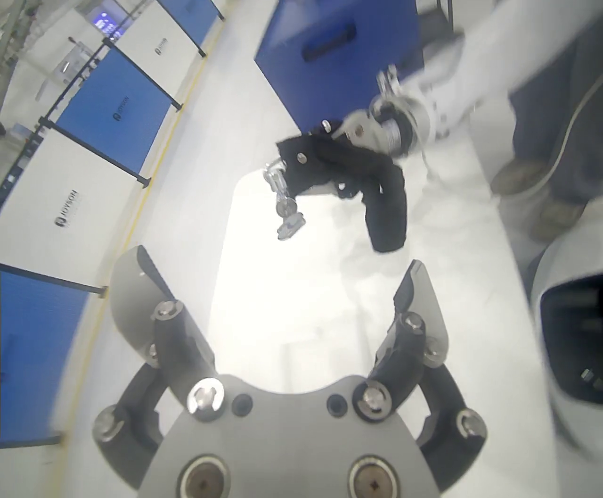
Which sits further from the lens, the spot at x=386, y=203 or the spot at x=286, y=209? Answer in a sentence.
The spot at x=386, y=203 is deeper.
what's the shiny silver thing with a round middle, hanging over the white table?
it's a small metal piece that looks like a key or a metal fitting, but it's too blurry to say for sure.
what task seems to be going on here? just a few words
robot arms handling a small metal object
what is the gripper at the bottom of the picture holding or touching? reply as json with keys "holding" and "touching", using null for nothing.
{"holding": null, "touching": null}
